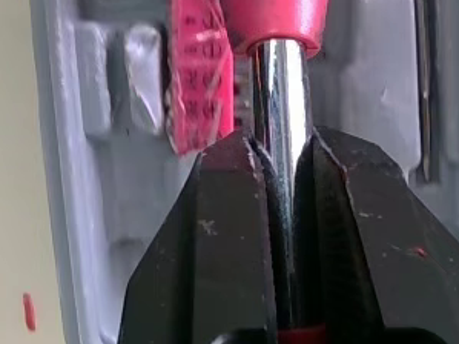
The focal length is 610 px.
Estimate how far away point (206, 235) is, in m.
0.065
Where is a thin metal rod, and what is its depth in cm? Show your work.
Pixel: (283, 112)
Edges: (278, 40), (294, 326)
Apparent size = sqrt((294 - 278)^2 + (326 - 40)^2) = 286 px
Physical size: about 4.3 cm
Distance = focal length * physical size / apparent size = 610 * 4.3 / 286 = 9.2 cm
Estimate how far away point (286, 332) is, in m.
0.075
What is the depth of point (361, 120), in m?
0.159
